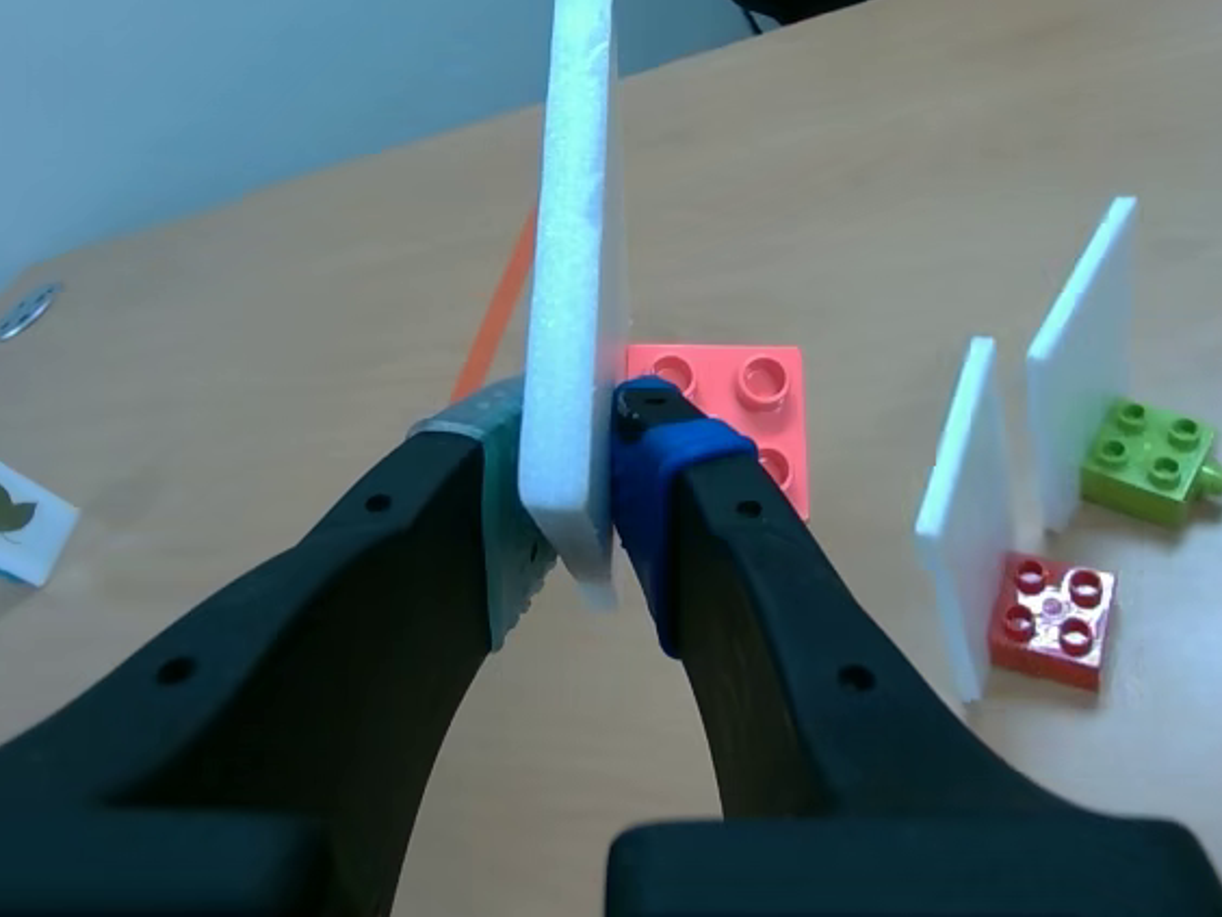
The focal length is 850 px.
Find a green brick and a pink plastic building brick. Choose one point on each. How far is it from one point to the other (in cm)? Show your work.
Green brick: at (1151, 467), depth ≈ 27.2 cm
Pink plastic building brick: at (748, 386), depth ≈ 15.0 cm
Difference in the image plane ≈ 14.4 cm
Depth difference = 27.2 - 15.0 = 12.2 cm
Total distance = sqrt(difference in the image plane^2 + depth difference^2) = sqrt(14.4^2 + 12.2^2) = 18.9 cm
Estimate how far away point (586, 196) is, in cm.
9.6
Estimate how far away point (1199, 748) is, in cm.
23.9
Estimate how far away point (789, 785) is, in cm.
6.3
